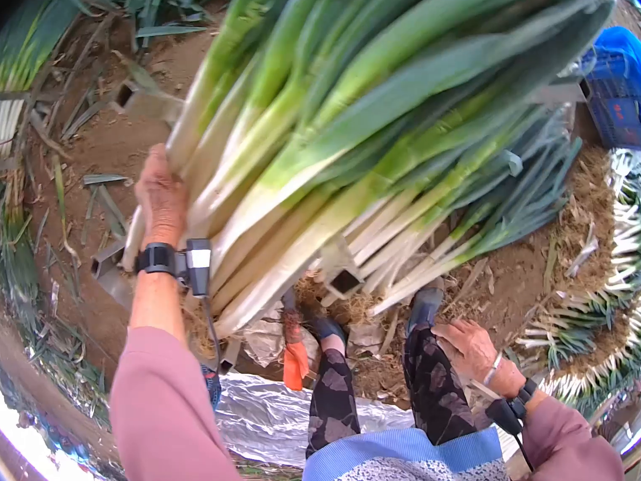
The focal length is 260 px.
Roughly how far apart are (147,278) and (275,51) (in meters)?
0.260

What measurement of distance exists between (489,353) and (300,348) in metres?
0.488

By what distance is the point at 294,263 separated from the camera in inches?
12.44

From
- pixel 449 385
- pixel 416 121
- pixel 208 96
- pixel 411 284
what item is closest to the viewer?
pixel 416 121

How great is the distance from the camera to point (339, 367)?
1.974ft

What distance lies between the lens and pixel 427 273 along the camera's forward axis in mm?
684

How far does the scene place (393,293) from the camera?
2.192 feet

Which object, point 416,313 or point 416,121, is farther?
point 416,313

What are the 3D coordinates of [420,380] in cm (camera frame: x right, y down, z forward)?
(24.2, 33.9, 52.5)

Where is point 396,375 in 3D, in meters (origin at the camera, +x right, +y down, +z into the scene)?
(0.296, 0.528, 0.885)

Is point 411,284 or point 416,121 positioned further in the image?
point 411,284

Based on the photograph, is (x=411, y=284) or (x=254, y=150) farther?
(x=411, y=284)

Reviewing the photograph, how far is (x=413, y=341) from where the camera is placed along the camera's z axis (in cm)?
66.4

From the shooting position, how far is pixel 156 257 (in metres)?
0.245

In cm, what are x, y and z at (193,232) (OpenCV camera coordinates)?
(-17.6, -1.2, 32.9)

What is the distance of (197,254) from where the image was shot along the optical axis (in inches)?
11.21

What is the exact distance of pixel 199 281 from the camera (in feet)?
0.903

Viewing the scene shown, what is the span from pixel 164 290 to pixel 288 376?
1.791ft

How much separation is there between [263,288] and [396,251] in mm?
331

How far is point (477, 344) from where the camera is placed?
0.312 meters

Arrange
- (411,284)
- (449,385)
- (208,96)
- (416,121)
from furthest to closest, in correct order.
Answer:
1. (411,284)
2. (449,385)
3. (208,96)
4. (416,121)

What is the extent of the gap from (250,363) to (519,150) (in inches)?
41.79

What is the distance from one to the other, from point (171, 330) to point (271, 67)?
272 millimetres
